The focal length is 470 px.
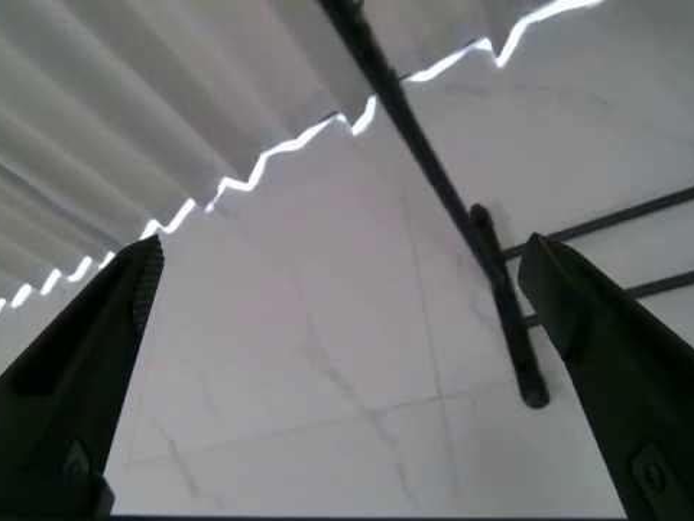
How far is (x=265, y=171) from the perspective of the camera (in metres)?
1.438

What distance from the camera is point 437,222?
1.026 m

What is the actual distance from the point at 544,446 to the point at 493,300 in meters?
0.257

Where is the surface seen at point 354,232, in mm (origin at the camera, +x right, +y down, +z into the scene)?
(15, -68, 1126)

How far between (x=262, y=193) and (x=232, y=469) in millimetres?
773

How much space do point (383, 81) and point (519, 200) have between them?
0.561 metres

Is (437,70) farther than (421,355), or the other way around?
(437,70)

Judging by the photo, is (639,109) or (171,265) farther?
(171,265)

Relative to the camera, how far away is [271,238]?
1.262 meters

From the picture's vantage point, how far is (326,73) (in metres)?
1.220

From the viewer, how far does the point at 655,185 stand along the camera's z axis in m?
0.849

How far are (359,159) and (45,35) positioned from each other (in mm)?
822

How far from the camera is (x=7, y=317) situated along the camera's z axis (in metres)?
1.757

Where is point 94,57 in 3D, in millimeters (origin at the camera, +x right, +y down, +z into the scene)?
(-630, -509, 1106)

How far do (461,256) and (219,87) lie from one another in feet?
2.645

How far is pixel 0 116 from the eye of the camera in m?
1.153

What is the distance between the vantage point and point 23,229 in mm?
1483

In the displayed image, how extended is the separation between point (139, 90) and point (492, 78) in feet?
2.960

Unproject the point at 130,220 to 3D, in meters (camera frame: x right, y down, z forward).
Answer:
(-0.724, -0.134, 1.505)

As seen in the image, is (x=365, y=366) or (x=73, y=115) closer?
(x=365, y=366)

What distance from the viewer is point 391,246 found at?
3.452ft

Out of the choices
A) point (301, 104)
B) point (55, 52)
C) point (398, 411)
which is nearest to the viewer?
point (398, 411)

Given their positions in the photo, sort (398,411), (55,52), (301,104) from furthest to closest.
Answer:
1. (301,104)
2. (55,52)
3. (398,411)
